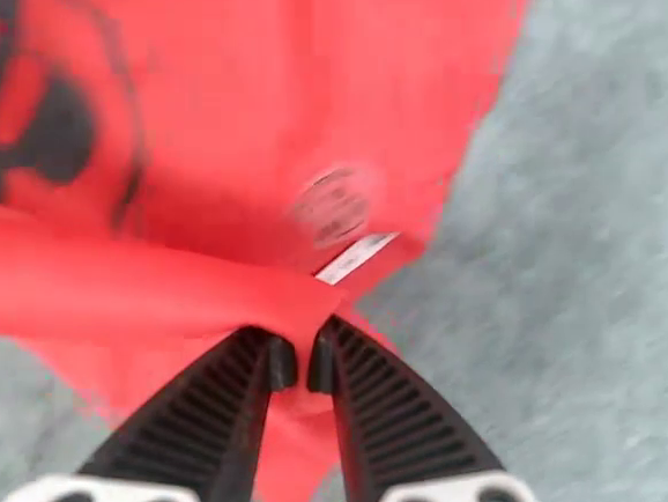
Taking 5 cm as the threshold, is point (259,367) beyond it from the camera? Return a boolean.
true
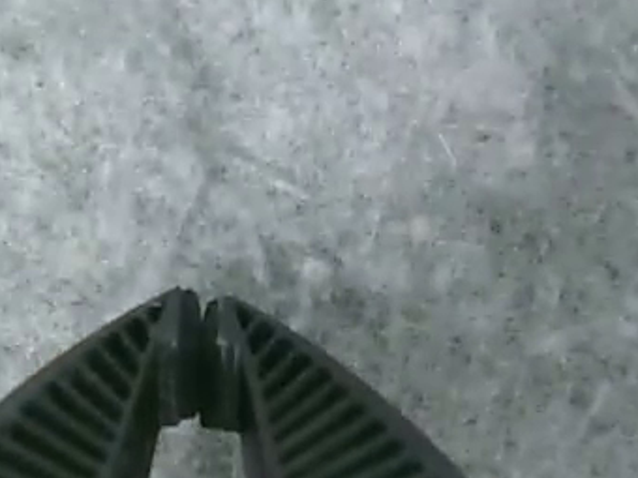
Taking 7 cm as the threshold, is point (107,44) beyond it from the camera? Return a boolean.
true
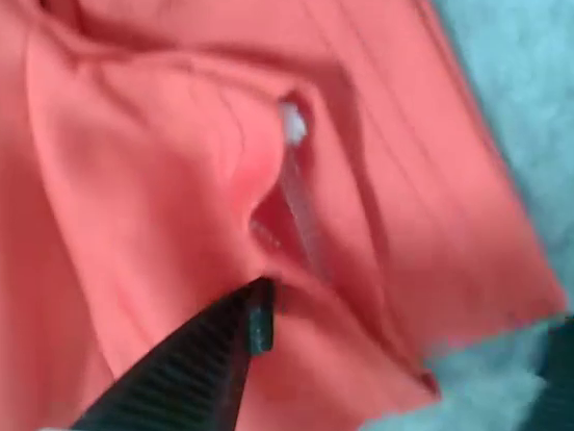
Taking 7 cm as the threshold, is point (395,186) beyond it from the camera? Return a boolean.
true
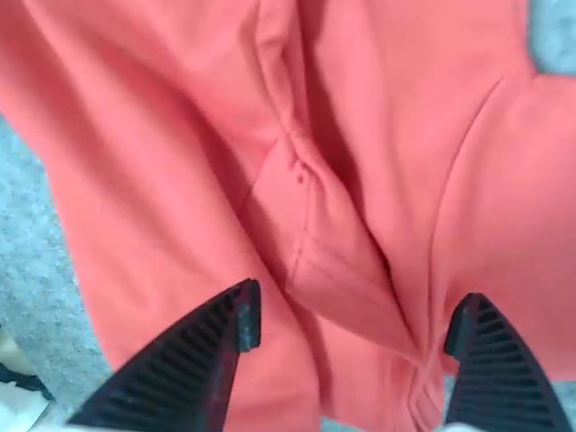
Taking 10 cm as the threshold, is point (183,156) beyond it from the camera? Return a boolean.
true
